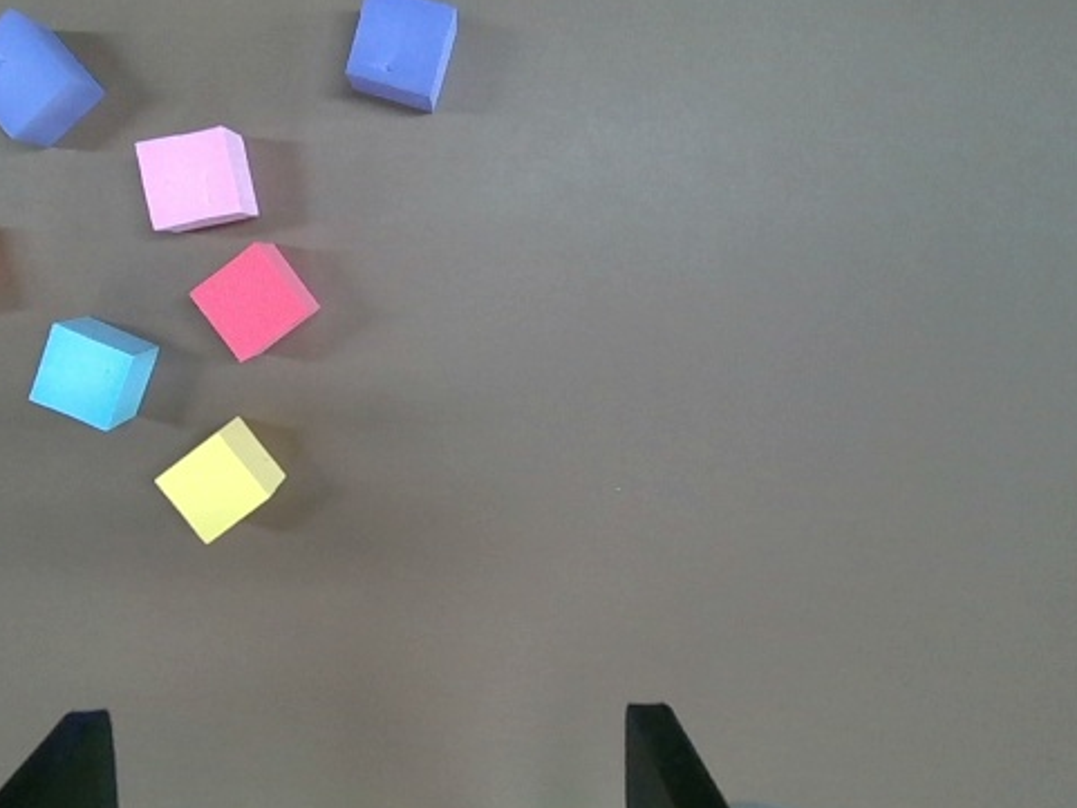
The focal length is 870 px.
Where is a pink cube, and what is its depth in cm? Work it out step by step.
Position in the image: (195, 180)
Endpoints: (143, 189), (247, 170)
Apparent size = √((247 - 143)² + (189 - 170)²) = 106 px
True size ≈ 7.1 cm
Depth = focal length × true size / apparent size = 870 × 7.1 / 106 = 58.3 cm
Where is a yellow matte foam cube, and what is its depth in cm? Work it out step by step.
Position in the image: (231, 471)
Endpoints: (182, 511), (266, 447)
Apparent size = √((266 - 182)² + (511 - 447)²) = 106 px
True size ≈ 7.7 cm
Depth = focal length × true size / apparent size = 870 × 7.7 / 106 = 63.2 cm
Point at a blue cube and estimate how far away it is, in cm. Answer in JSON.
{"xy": [23, 72], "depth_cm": 57.7}
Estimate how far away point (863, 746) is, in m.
0.703
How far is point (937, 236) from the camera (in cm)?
63.1
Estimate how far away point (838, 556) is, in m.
0.676
